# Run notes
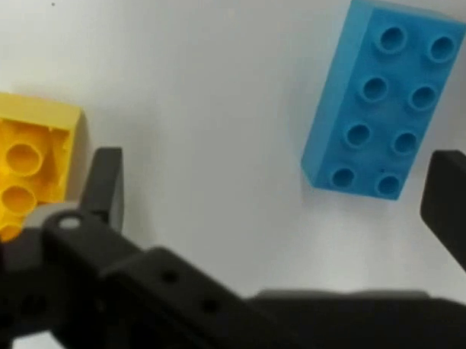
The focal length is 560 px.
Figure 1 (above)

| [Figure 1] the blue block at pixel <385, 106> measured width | 0.034 m |
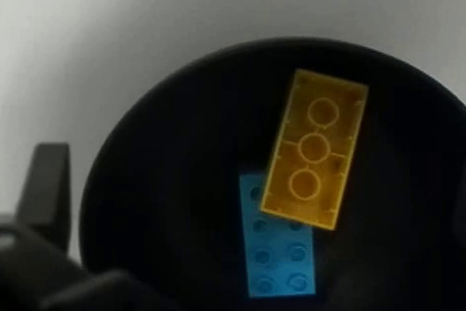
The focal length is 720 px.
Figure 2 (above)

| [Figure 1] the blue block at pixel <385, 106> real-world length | 0.061 m |
